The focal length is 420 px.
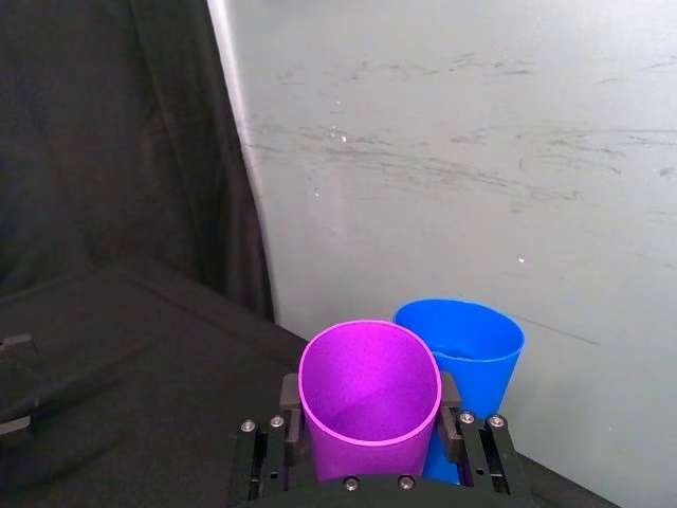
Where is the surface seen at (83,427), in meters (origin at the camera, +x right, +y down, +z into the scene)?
(-0.247, 0.167, 0.400)

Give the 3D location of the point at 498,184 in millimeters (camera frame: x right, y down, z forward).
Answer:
(210, -91, 542)

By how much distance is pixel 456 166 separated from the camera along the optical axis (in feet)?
1.894

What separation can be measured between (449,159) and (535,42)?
17.3 centimetres

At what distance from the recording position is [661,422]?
0.505m

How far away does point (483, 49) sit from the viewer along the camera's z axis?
49.4 cm

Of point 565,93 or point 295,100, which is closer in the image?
point 565,93

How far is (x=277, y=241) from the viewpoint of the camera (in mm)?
969

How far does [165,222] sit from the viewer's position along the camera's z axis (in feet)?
2.683

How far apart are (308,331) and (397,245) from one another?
407 millimetres

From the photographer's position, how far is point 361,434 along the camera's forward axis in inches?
7.29

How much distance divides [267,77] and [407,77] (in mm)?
326

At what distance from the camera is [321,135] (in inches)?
29.34

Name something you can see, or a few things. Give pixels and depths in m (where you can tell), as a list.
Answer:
- blue cup (465, 350)
- purple cup (369, 391): 0.177 m

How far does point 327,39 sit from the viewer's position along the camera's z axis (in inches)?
25.88

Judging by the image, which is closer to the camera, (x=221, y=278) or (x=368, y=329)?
(x=368, y=329)

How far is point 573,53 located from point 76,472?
24.45 inches
